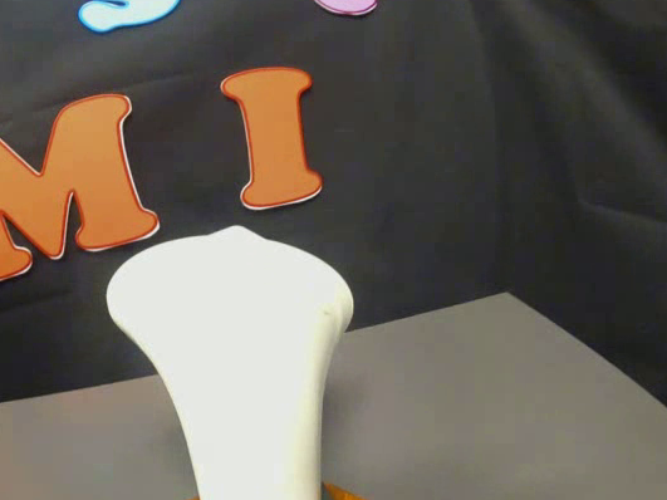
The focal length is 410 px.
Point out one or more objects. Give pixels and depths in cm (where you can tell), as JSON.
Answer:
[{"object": "white plastic garment steamer", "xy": [244, 412]}, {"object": "grey table", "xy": [516, 451], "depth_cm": 20.7}]

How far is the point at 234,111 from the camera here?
75.1cm

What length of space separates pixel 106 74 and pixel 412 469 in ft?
2.653

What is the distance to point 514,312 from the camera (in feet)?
1.203

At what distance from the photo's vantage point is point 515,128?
0.962m

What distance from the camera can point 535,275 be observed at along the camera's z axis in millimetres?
997

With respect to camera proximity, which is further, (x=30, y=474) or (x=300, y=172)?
(x=300, y=172)

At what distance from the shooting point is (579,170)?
2.753 feet

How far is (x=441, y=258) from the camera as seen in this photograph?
1057 millimetres

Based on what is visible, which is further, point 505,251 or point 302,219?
point 505,251

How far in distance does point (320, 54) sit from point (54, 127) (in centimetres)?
55.5

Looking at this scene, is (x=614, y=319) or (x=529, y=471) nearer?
(x=529, y=471)

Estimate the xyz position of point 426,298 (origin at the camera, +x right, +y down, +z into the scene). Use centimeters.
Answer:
(25.0, 13.9, 107.3)

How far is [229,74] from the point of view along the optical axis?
72.6cm

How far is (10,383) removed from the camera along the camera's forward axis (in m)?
0.651

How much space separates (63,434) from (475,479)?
27.4cm

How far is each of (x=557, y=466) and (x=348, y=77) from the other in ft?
2.873

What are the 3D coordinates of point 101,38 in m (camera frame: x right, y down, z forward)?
(-0.395, -0.494, 0.588)
